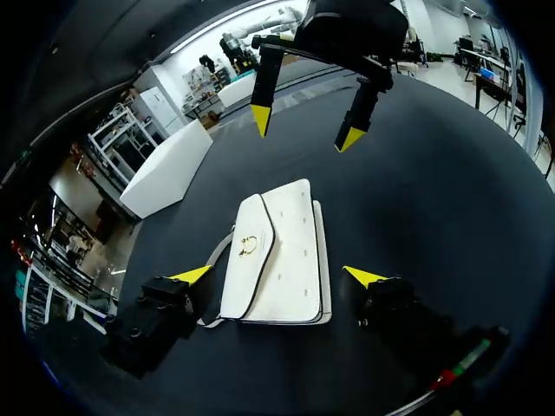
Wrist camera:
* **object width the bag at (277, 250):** 5.3 inches
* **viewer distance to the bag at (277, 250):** 8.7 inches
